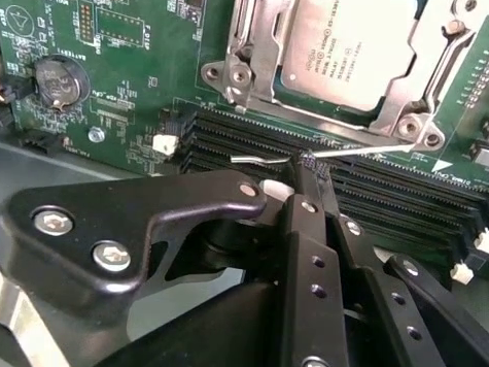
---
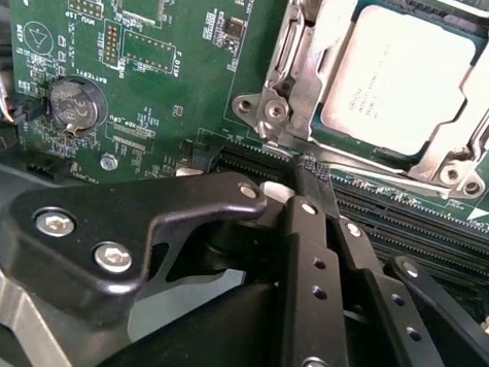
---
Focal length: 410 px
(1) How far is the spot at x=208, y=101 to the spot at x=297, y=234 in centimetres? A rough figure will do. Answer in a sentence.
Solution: Between the spot at x=208, y=101 and the spot at x=297, y=234, the distance is 8 cm.
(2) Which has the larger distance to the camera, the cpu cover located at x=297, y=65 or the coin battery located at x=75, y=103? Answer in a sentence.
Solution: Between the cpu cover located at x=297, y=65 and the coin battery located at x=75, y=103, the greater distance from the camera belongs to the coin battery.
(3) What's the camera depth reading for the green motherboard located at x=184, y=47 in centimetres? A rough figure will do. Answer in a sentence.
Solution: The range from the camera to the green motherboard located at x=184, y=47 is 15 cm.
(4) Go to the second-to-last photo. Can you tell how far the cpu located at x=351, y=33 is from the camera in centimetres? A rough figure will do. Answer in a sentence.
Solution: Along the camera's viewing axis, the cpu located at x=351, y=33 is 14 cm out.
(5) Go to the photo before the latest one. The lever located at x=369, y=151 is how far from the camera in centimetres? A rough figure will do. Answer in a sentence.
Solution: Measured from the camera, the lever located at x=369, y=151 is 17 cm away.
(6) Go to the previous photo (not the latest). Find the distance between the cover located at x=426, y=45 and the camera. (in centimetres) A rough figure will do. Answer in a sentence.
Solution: In camera coordinates, the cover located at x=426, y=45 has a depth of 14 cm.
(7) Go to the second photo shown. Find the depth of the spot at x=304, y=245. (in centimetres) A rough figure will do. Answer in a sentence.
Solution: Along the camera's viewing axis, the spot at x=304, y=245 is 10 cm out.
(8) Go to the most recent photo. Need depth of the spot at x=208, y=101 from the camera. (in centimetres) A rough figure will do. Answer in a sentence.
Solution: Relative to the camera, the spot at x=208, y=101 sits at a depth of 16 cm.
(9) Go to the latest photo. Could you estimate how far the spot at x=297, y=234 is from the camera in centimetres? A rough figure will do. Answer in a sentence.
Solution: The depth at the spot at x=297, y=234 is 10 cm.
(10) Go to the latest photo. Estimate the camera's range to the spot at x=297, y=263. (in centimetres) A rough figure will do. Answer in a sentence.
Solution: The range from the camera to the spot at x=297, y=263 is 9 cm.
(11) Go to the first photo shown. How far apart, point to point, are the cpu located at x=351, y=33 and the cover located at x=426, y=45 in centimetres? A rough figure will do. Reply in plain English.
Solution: Straight-line distance, the cpu located at x=351, y=33 to the cover located at x=426, y=45: 3 cm.
